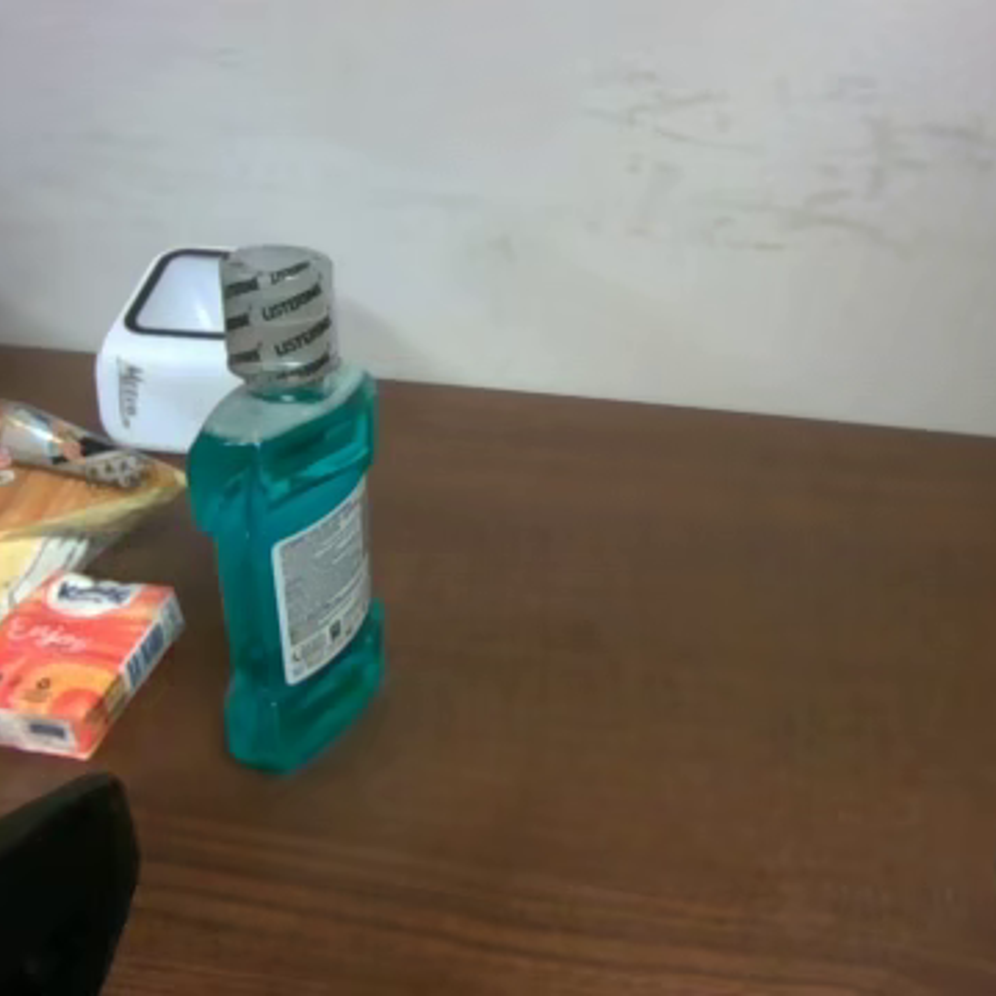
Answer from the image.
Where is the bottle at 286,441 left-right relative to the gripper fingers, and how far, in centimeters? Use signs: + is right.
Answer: -8.3
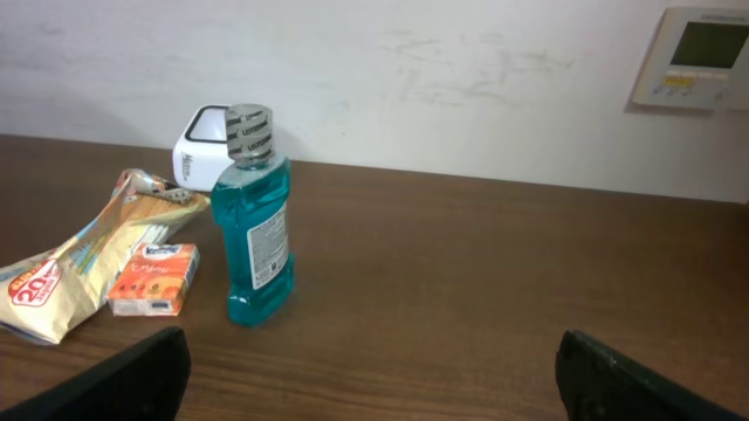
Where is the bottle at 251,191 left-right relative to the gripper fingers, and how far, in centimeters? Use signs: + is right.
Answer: -8.4
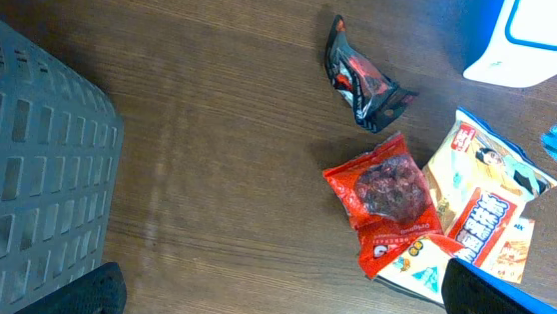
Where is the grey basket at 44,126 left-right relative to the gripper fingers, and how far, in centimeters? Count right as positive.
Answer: -16.5
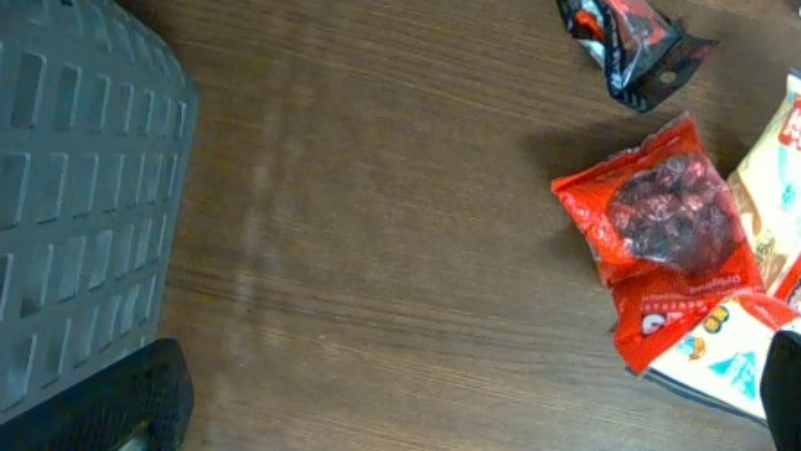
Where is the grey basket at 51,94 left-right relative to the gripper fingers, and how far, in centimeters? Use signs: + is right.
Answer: -16.0
